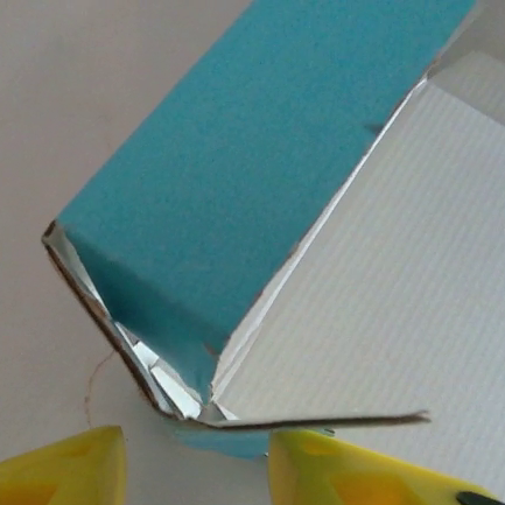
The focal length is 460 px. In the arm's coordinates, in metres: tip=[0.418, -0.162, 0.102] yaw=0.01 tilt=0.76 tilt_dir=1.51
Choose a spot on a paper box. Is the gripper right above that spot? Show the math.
Paper box: at (151, 286)
Where the gripper would land: (184, 439)
Offset right in the image ≈ -0.008 m
Offset up in the image ≈ 0.022 m
Image right, in the arm's axes = (cos(yaw), sin(yaw)) = (cos(0.01), sin(0.01)) = (1.000, 0.010)
Image up, in the arm's axes = (-sin(yaw), cos(yaw)) = (-0.010, 1.000)
Move = offset right · image right + offset up · image up = -0.008 · (1.000, 0.010) + 0.022 · (-0.010, 1.000) = (-0.008, 0.022) m
New position = tip + move = (0.418, -0.162) + (-0.008, 0.022) = (0.410, -0.140) m
Length of the move = √((-0.008)² + 0.022²) = 0.023 m
Lined up (within 0.02 m)? 0.023 ≥ 0.02, so no
